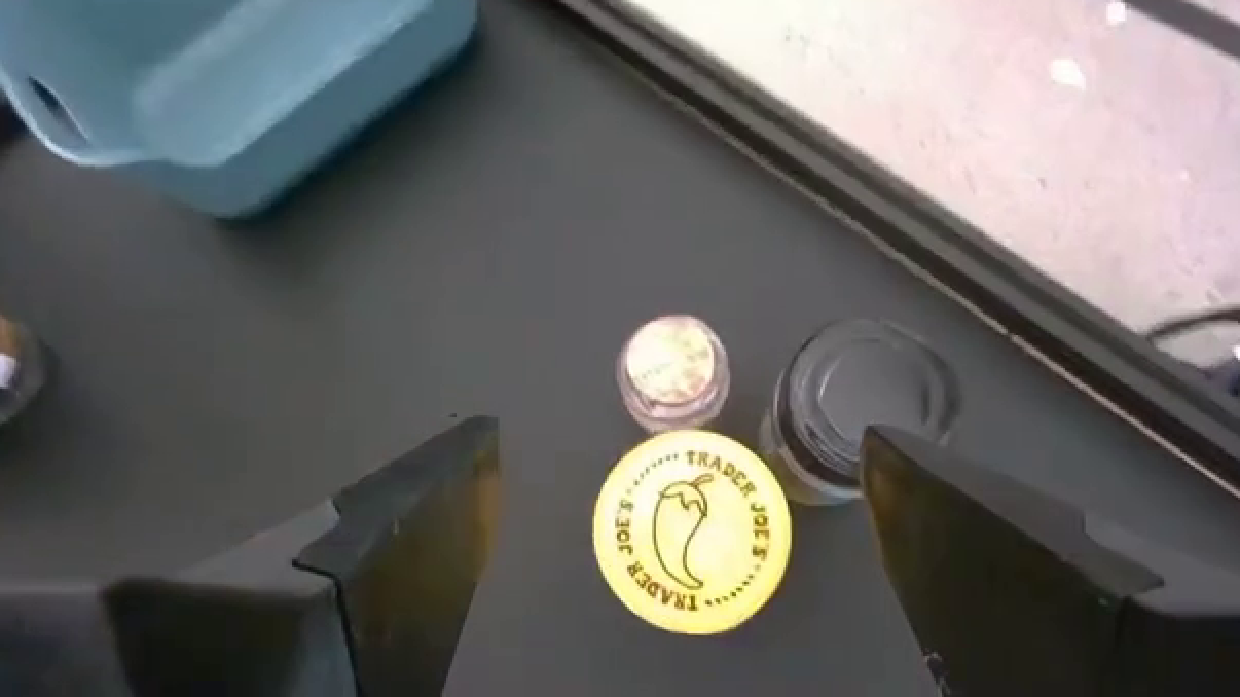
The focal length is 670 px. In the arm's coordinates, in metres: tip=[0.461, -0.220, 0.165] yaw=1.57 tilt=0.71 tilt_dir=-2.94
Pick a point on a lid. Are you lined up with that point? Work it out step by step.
Lid: at (691, 512)
Where the gripper would land if it went straight down: (706, 480)
Gap right in the image ~ -0.004 m
Gap up in the image ~ -0.008 m
Image right, in the arm's axes = (cos(yaw), sin(yaw)) = (cos(1.57), sin(1.57)) = (0.001, 1.000)
Image up, in the arm's axes = (-sin(yaw), cos(yaw)) = (-1.000, 0.001)
Move = gap right * image right + gap up * image up = -0.004 * (0.001, 1.000) + (-0.008) * (-1.000, 0.001) = (0.008, -0.004) m
Goal = tip + move = (0.461, -0.220) + (0.008, -0.004) = (0.469, -0.224) m
Distance to move = sqrt(0.008**2 + (-0.004)**2) = 0.009 m
Lined up (within 0.02 m)? 0.009 < 0.02, so yes
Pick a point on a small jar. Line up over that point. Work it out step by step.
Small jar: at (673, 367)
Where the gripper would land if it went straight down: (706, 480)
Gap right in the image ~ -0.012 m
Gap up in the image ~ 0.042 m
Image right, in the arm's axes = (cos(yaw), sin(yaw)) = (cos(1.57), sin(1.57)) = (0.001, 1.000)
Image up, in the arm's axes = (-sin(yaw), cos(yaw)) = (-1.000, 0.001)
Move = gap right * image right + gap up * image up = -0.012 * (0.001, 1.000) + 0.042 * (-1.000, 0.001) = (-0.042, -0.012) m
Goal = tip + move = (0.461, -0.220) + (-0.042, -0.012) = (0.419, -0.232) m
Distance to move = sqrt((-0.042)**2 + (-0.012)**2) = 0.044 m
Lined up to begin with (within 0.02 m)? 0.044 >= 0.02, so no
